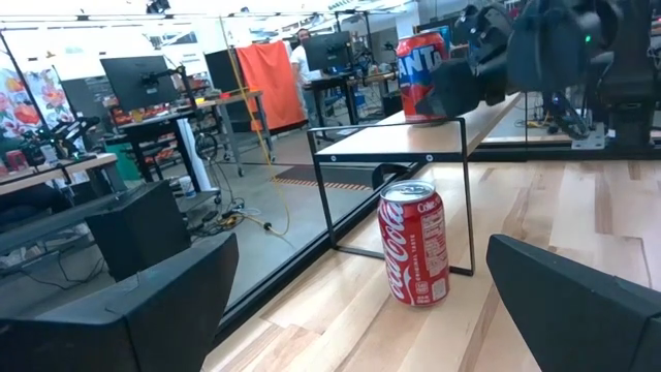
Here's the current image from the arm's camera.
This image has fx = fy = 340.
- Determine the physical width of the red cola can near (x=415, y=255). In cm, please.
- That'd be about 6.1 centimeters.
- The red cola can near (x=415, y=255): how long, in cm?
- I'd guess 12.9 centimeters.
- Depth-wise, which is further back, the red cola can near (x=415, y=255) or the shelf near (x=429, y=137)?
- The shelf is more distant.
